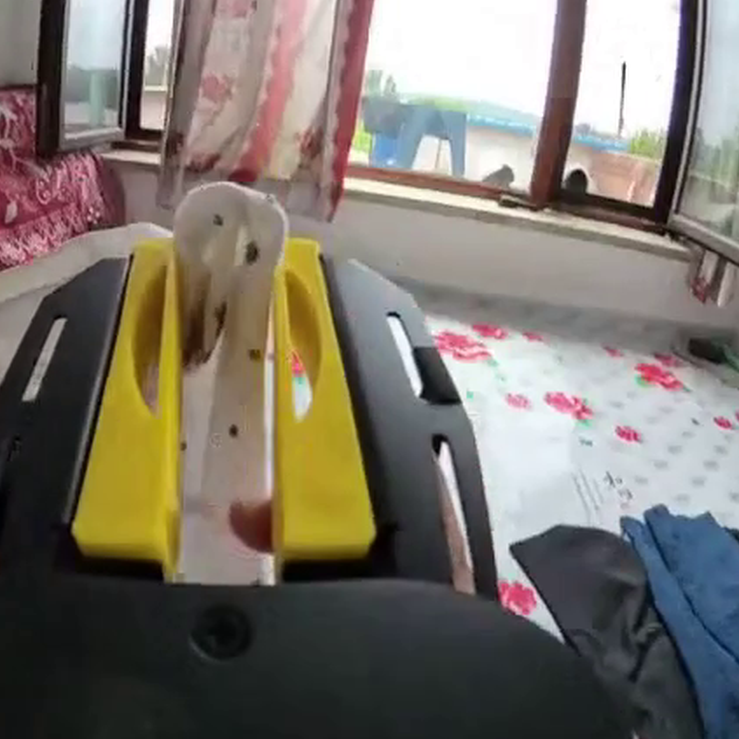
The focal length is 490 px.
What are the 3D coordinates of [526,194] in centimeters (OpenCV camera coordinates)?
(69.8, -68.8, 201.4)

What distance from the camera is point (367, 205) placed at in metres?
1.79

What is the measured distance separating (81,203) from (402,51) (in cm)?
137.9

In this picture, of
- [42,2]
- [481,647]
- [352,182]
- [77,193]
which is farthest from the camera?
[352,182]

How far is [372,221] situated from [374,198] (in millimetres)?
88

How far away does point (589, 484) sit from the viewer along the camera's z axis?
1.10 meters

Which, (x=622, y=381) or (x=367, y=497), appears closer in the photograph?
(x=367, y=497)

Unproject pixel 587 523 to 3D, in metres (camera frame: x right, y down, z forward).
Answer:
(0.451, 0.315, 0.981)

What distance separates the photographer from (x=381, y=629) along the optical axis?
0.182ft

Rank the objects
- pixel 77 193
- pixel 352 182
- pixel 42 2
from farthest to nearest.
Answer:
pixel 352 182
pixel 77 193
pixel 42 2

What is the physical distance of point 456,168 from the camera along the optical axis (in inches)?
77.76

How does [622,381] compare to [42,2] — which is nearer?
[42,2]

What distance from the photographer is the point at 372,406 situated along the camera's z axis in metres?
0.08

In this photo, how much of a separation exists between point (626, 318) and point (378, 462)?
2.35 metres

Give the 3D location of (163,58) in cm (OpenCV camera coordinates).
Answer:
(-78.7, -127.3, 161.5)

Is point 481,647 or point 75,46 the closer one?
point 481,647

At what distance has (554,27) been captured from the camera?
5.383ft

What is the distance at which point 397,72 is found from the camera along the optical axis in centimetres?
172.7

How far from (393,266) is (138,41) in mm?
1417

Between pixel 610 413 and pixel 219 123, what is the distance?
160.2 cm

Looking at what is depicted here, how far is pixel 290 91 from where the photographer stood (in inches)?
60.85

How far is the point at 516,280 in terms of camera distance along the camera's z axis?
1987mm

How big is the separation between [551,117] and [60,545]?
2178 millimetres
